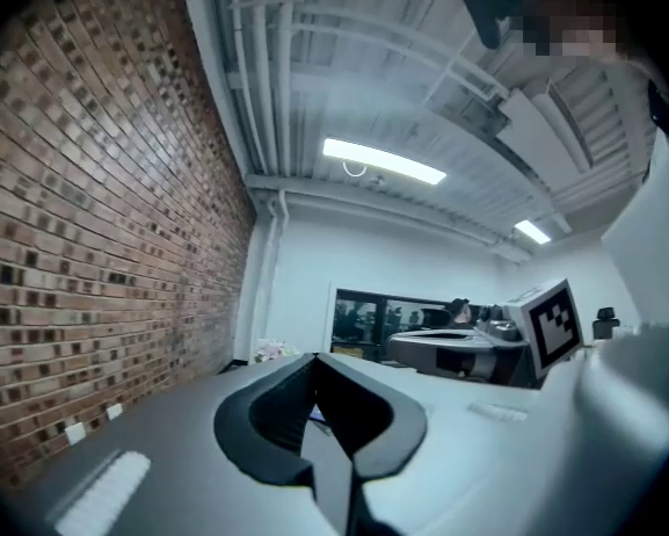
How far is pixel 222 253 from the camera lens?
155.3cm

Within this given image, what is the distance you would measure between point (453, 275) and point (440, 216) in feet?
3.933

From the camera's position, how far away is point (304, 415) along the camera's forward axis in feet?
0.271

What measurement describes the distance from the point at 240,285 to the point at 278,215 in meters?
1.152

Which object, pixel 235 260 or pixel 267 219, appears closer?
pixel 235 260

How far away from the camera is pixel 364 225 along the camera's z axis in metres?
2.848

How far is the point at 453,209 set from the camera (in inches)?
110.07

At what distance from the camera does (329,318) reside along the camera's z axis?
7.986 ft

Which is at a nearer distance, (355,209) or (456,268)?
(355,209)

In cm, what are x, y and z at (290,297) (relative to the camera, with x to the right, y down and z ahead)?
(-60.9, 41.3, 235.6)

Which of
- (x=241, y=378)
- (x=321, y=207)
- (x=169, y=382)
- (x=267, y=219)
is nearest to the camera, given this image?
(x=241, y=378)

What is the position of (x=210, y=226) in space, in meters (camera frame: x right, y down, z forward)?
(-1.041, -0.357, 1.253)

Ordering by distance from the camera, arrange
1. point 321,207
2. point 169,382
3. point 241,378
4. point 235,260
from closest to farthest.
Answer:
point 241,378 < point 169,382 < point 235,260 < point 321,207

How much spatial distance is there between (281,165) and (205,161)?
1011 millimetres

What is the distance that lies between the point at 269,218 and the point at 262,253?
58.3cm

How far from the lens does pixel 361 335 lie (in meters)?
2.625

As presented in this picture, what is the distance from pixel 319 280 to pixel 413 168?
1793mm

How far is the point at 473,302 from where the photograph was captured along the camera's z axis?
3085mm

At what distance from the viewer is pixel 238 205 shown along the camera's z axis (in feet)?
5.790

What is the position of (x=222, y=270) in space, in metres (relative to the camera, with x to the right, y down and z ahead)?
(-1.156, 0.027, 1.595)

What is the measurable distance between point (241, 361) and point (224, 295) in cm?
110.2

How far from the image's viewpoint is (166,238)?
0.753 meters

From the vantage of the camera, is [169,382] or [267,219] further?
[267,219]
